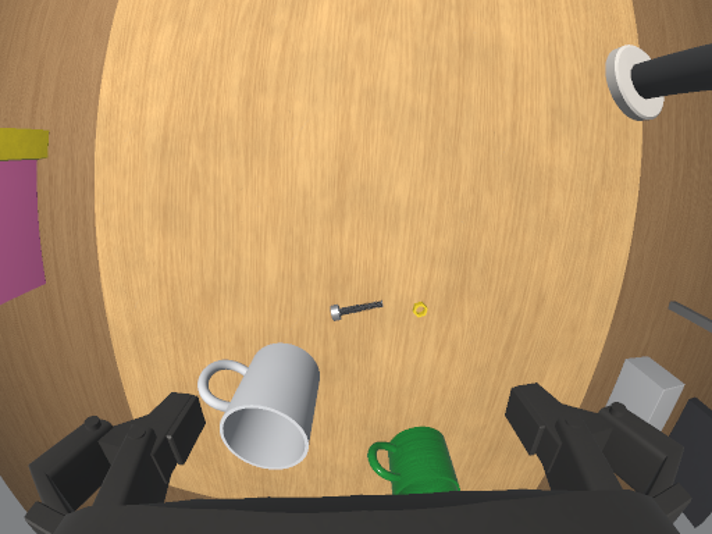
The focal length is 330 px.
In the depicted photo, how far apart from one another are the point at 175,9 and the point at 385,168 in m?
0.28

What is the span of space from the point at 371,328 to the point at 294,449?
138 mm

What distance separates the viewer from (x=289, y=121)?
0.899 ft

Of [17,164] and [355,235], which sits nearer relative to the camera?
[355,235]

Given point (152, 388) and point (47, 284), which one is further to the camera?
point (47, 284)

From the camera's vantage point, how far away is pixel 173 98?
10.40 inches

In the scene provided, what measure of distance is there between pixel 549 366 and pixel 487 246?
177 millimetres

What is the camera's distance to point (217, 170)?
0.28 m

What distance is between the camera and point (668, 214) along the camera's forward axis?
1.12m

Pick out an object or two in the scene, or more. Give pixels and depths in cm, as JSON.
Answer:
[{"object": "mug", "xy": [271, 388], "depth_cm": 25.3}, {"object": "bolt", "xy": [352, 309], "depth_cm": 30.8}, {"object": "nut", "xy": [420, 313], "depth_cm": 31.7}]

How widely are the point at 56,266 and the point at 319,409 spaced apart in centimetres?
167.3

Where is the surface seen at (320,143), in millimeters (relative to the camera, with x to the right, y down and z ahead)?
(-31, -108, 280)

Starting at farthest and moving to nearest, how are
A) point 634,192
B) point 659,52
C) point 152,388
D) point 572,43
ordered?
point 659,52
point 152,388
point 634,192
point 572,43

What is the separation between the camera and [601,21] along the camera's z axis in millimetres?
234

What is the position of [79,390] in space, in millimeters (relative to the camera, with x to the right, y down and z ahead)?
(-1597, 712, 1376)

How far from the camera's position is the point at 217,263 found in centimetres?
30.7

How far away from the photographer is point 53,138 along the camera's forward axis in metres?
1.02

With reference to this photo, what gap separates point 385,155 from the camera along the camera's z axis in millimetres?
282
